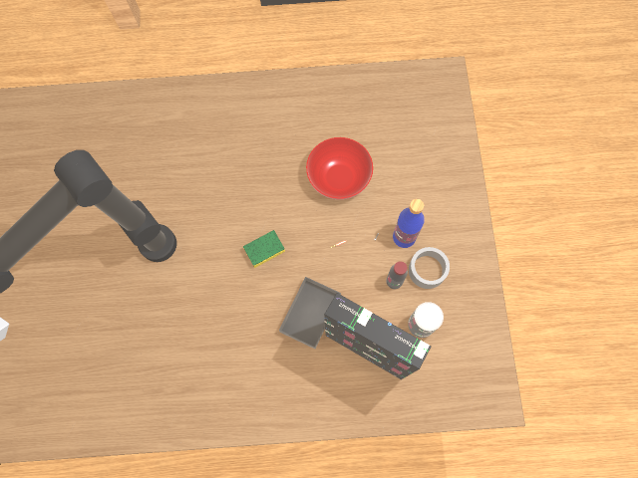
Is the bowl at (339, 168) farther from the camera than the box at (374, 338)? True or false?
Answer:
True.
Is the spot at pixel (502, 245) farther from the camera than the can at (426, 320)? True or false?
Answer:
True.
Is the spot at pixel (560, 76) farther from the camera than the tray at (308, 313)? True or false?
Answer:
True.
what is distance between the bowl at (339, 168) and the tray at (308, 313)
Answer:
0.40 meters.
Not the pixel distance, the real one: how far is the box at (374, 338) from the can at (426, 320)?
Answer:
0.23 meters.
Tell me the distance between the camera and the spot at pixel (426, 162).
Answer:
1.57 meters.
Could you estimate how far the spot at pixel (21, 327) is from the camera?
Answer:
1.46 meters.
